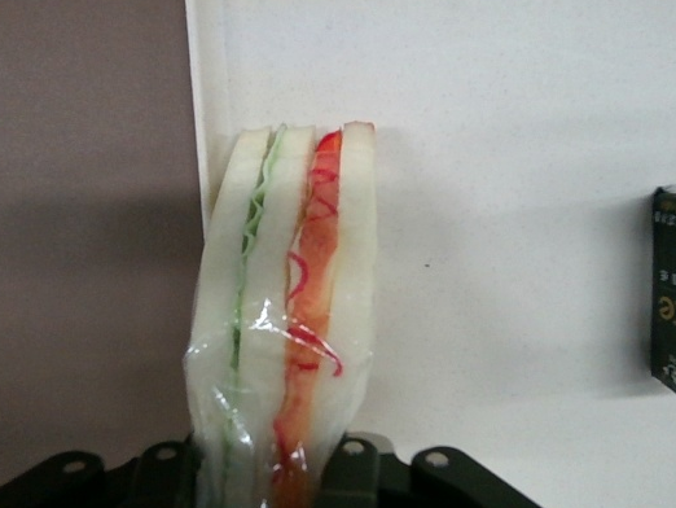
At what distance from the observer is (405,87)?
0.182 metres

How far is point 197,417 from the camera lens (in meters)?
0.120

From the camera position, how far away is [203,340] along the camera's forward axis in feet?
0.403

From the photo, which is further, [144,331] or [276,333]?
[144,331]

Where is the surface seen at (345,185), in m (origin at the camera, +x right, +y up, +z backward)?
(0.002, 0.020, -0.146)

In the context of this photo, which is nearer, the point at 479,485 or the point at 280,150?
the point at 479,485

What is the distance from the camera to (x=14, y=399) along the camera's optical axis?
214mm

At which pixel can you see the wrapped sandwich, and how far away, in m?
(290, 327), 0.123 m

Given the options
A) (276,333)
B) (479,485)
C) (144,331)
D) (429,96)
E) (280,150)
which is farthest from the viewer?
(144,331)

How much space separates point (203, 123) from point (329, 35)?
56 mm

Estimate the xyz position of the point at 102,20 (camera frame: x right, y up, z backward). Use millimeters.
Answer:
(-87, 87, -183)

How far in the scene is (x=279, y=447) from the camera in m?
0.114

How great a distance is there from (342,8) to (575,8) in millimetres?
83

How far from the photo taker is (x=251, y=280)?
129 mm

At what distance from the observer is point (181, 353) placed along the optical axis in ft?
0.677

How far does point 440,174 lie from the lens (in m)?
0.188

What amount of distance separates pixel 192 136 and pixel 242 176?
5.1 cm

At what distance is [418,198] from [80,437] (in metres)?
0.175
